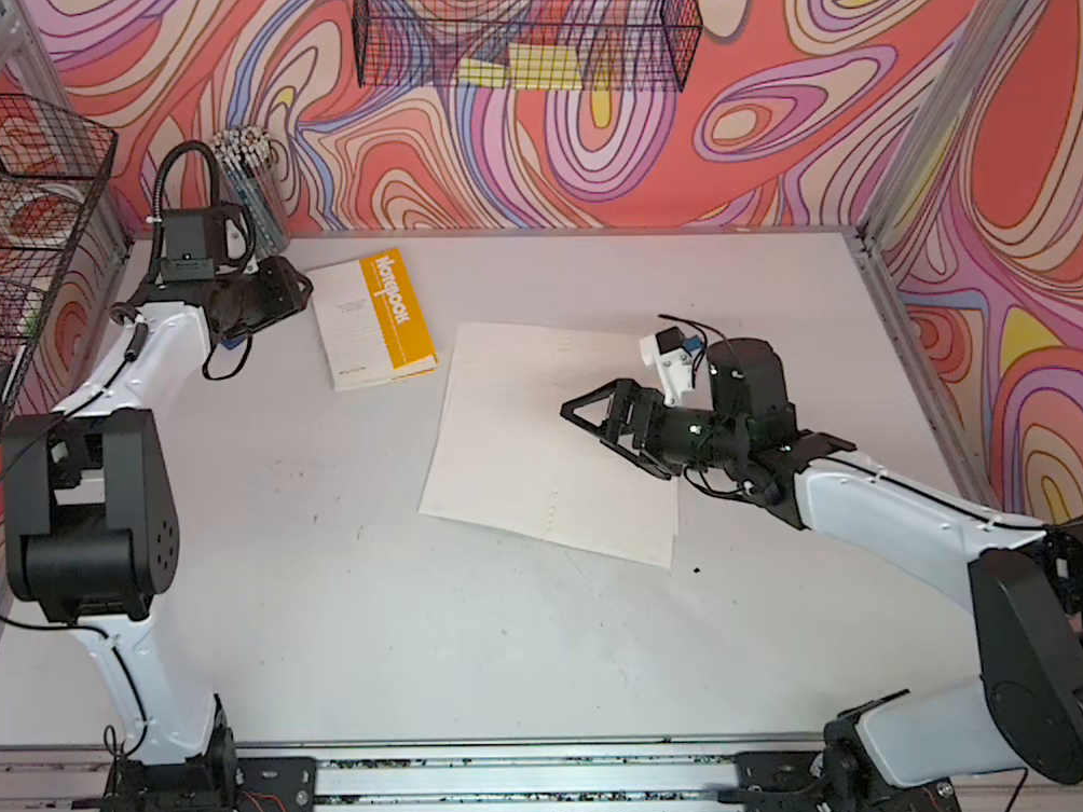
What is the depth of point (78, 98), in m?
1.05
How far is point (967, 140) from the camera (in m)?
1.05
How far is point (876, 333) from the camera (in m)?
1.12
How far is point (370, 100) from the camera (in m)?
1.09
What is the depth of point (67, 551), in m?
0.50
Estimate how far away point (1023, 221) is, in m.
0.94
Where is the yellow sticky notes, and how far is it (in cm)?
(522, 67), 83.7 cm
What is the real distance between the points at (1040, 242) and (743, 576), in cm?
51.2
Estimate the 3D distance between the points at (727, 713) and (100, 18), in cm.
106.6
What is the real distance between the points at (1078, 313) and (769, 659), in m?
0.50
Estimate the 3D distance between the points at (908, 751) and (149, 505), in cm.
59.1
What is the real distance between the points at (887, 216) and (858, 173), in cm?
9.1
